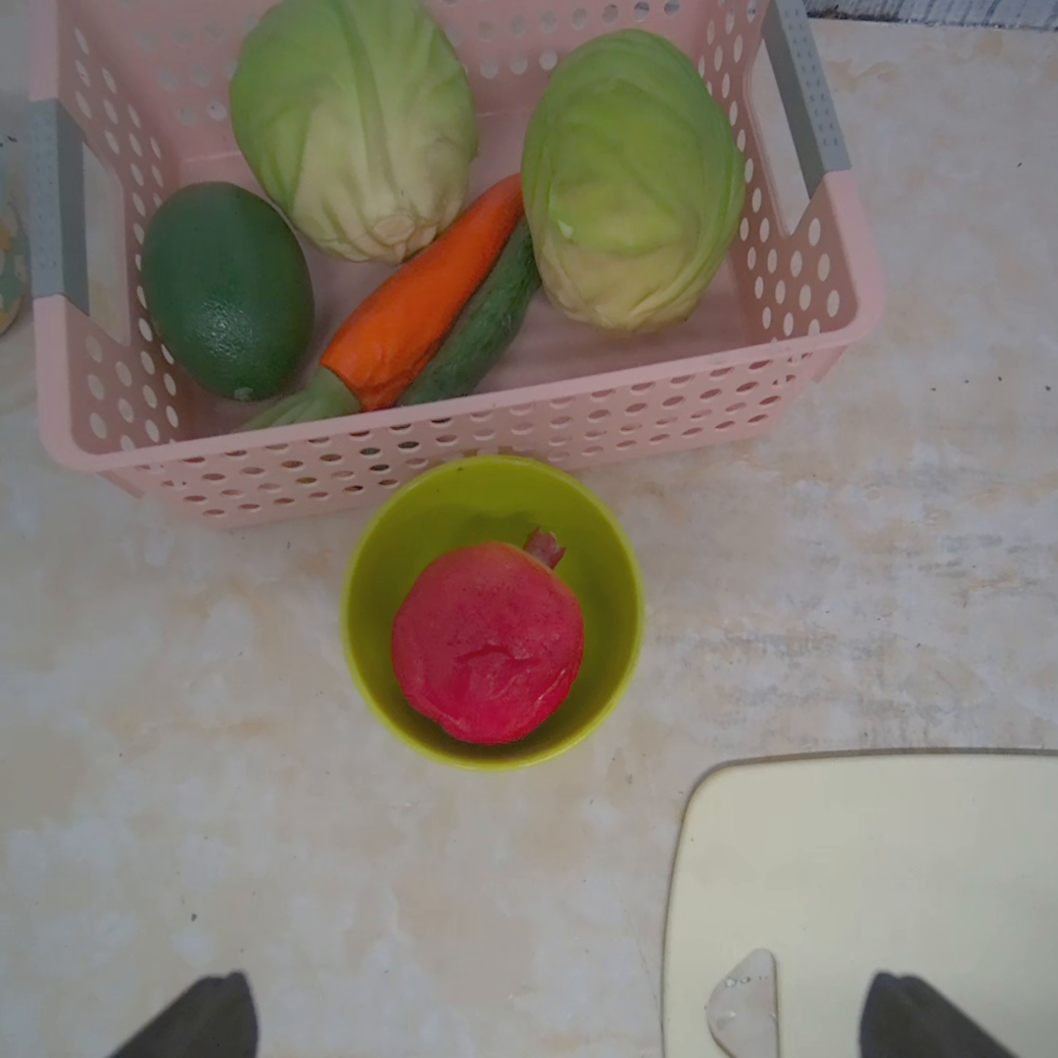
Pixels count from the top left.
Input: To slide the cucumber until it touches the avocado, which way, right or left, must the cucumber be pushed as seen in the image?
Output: left
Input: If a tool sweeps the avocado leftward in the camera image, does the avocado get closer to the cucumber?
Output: no
